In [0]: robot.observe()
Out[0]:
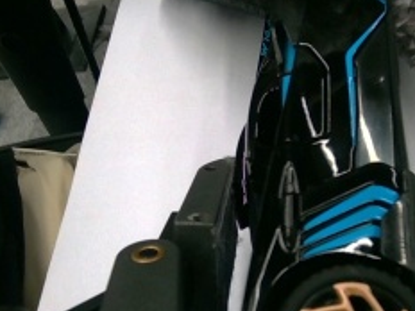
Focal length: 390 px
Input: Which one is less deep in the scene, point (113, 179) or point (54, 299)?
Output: point (54, 299)
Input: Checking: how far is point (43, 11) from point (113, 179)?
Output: 28.2 cm
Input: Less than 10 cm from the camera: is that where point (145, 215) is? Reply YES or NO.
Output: NO
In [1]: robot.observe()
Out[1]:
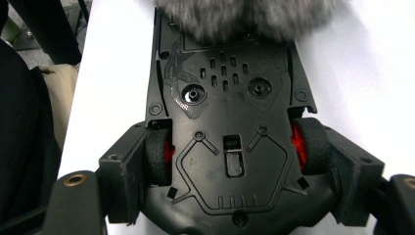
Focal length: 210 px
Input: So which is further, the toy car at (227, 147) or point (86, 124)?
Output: point (86, 124)
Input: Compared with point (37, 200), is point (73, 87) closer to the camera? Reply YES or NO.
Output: NO
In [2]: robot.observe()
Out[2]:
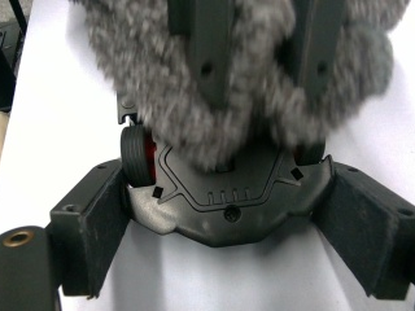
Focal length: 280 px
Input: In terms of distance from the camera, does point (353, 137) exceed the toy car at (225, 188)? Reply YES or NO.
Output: YES
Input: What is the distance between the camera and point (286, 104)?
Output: 7.0 cm
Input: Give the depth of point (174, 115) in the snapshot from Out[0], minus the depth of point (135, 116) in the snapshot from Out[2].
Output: 7.0 cm
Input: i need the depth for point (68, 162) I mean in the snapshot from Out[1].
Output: 11.1 cm
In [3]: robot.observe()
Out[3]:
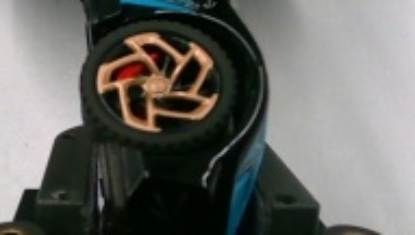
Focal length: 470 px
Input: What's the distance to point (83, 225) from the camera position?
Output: 6.8 cm
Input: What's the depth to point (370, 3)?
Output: 17.9 cm
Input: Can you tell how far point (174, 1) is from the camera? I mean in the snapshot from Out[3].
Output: 9.0 cm
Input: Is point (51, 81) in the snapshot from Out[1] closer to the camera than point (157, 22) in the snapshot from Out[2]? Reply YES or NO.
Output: NO
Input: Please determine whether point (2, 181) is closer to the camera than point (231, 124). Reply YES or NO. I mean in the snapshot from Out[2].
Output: NO
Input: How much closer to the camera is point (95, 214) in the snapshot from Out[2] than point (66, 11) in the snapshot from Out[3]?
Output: 9.9 cm
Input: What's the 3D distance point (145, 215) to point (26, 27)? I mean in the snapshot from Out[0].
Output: 30.3 cm
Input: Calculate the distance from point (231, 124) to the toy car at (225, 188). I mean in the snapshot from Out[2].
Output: 1.8 cm
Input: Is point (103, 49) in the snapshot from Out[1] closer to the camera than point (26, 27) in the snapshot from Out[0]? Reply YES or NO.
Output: YES
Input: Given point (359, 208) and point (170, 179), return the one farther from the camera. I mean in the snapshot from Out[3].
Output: point (359, 208)
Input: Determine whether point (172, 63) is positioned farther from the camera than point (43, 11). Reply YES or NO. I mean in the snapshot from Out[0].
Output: NO
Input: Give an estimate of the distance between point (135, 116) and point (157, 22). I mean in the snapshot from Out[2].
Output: 3.3 cm
